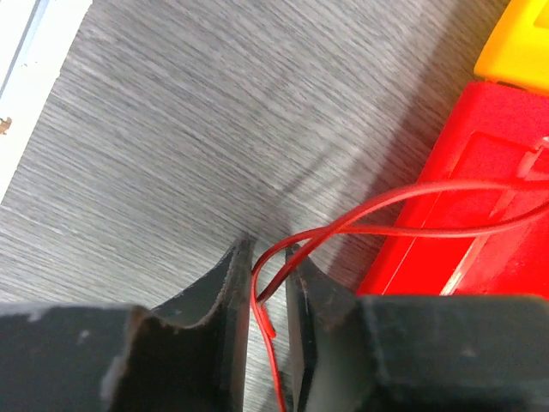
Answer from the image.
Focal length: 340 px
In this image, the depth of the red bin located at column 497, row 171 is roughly 10.5 cm.
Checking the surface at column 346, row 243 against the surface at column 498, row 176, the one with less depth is the surface at column 498, row 176.
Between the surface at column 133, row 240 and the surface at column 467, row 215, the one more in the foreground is the surface at column 467, row 215.
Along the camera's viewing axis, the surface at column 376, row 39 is 12.6 cm out.
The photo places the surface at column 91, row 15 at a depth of 11.4 cm.
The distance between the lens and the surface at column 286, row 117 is 13.3 cm.
